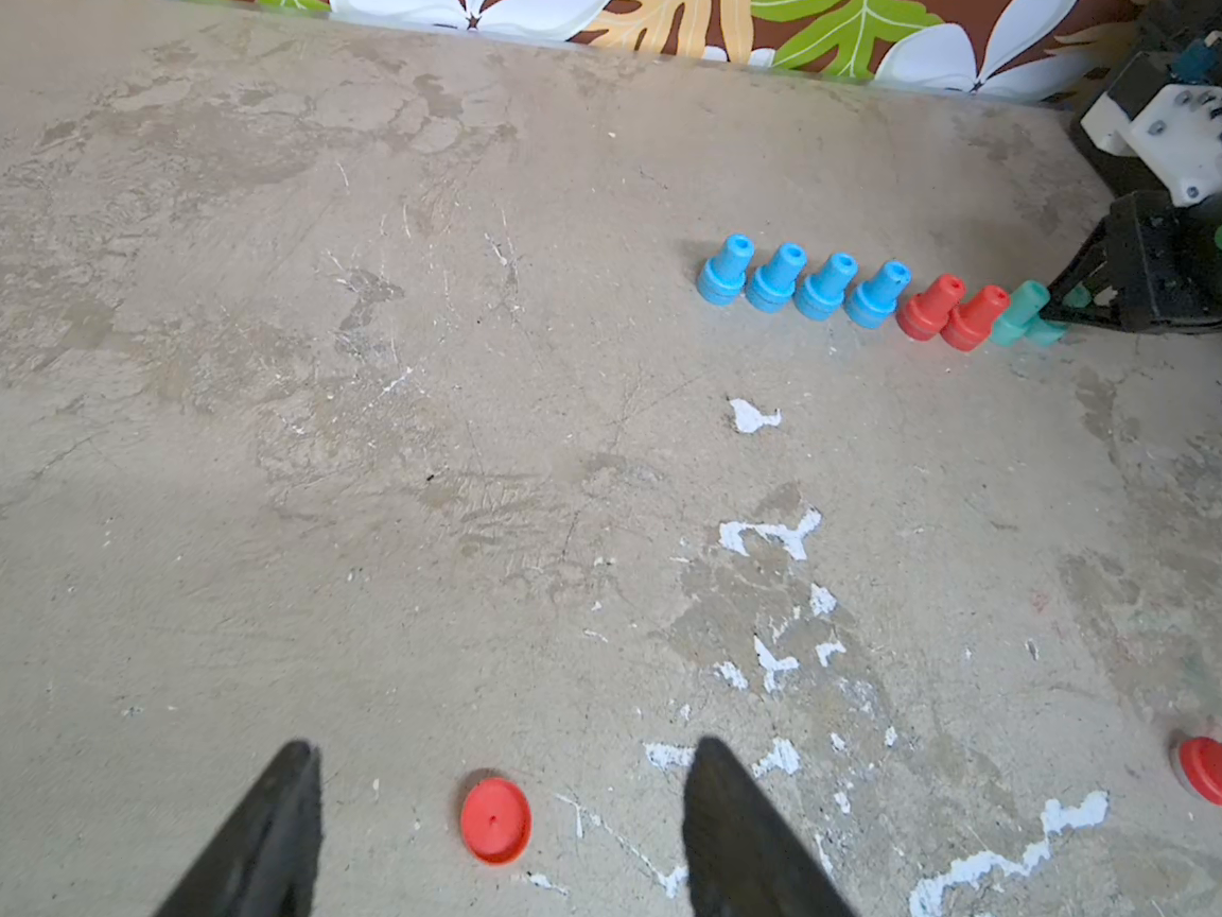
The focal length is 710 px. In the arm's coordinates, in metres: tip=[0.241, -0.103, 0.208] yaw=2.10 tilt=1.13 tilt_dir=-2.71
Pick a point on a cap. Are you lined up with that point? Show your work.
Cap: pixel (494, 819)
Spot straight below the gripper: (396, 887)
Offset right in the image ≈ 0.035 m
Offset up in the image ≈ 0.020 m
Image right, in the arm's axes = (cos(yaw), sin(yaw)) = (cos(2.10), sin(2.10)) = (-0.505, 0.863)
Image up, in the arm's axes = (-sin(yaw), cos(yaw)) = (-0.863, -0.505)
Move = offset right * image right + offset up * image up = 0.035 * (-0.505, 0.863) + 0.020 * (-0.863, -0.505) = (-0.035, 0.020) m
New position = tip + move = (0.241, -0.103) + (-0.035, 0.020) = (0.206, -0.083) m
Distance to move = sqrt((-0.035)^2 + 0.020^2) = 0.040 m
Lined up (within 0.02 m)? 0.040 >= 0.02, so no
